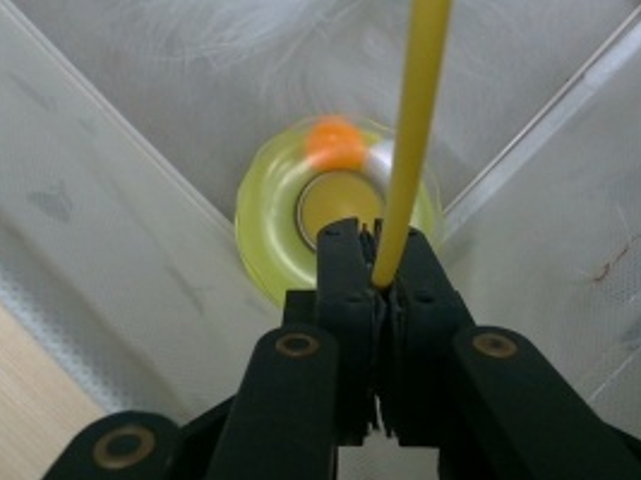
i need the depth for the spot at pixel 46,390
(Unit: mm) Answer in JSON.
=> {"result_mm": 281}
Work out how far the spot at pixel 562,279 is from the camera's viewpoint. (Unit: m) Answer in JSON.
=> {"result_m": 0.145}
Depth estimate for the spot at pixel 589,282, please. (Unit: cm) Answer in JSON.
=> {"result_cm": 13.3}
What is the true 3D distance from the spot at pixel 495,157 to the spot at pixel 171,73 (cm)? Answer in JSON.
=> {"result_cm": 16.9}
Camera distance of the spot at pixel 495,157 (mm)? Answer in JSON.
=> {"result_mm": 261}
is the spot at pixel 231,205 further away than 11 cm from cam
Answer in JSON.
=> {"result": true}
